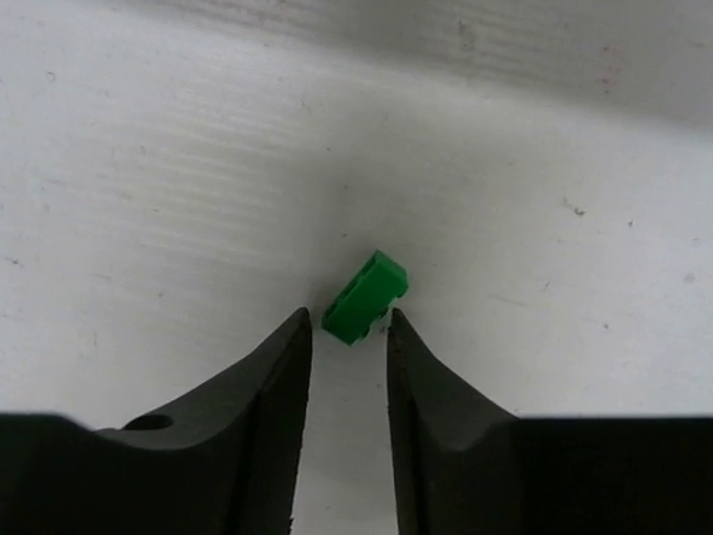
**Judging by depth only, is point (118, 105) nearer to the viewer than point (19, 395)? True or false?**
true

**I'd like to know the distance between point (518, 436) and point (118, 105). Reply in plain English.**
4.9 inches

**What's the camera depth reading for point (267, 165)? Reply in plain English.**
Around 5.3 inches.

